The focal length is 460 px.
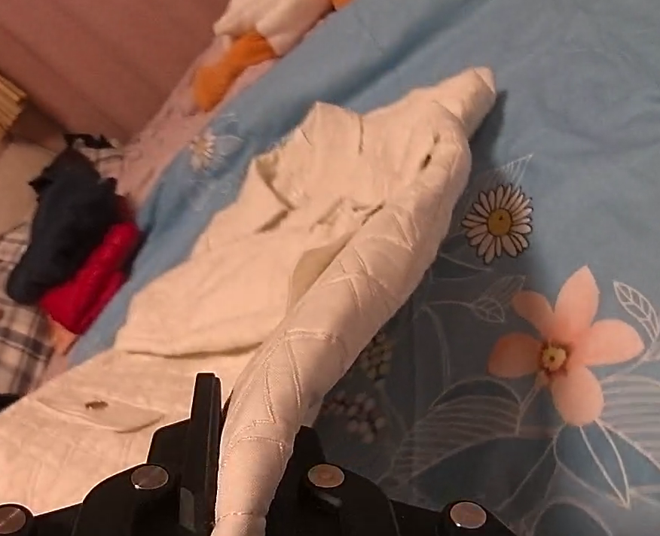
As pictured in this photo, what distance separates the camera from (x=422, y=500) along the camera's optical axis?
210 millimetres

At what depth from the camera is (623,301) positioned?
20.0cm

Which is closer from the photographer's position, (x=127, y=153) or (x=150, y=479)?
(x=150, y=479)

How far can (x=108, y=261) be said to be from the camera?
0.81m

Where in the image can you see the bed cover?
(646, 129)

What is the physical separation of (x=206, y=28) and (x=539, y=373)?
1455mm

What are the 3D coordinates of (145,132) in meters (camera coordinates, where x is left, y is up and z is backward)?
(0.539, 0.411, -1.275)

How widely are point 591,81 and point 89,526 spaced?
1.273 ft

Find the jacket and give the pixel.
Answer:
(352, 264)

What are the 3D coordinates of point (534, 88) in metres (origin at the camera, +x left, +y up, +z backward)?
(-0.179, 0.147, -0.346)

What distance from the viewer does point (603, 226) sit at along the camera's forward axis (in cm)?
23.2

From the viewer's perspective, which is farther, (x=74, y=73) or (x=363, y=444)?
(x=74, y=73)

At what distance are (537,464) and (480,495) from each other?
3.0 cm

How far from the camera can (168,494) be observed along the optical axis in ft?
0.24

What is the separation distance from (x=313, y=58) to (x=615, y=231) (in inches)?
19.21

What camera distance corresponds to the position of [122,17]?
4.162 ft

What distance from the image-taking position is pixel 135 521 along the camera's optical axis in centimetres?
6.3

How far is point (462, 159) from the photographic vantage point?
186 millimetres

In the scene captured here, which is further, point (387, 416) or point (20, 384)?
point (20, 384)
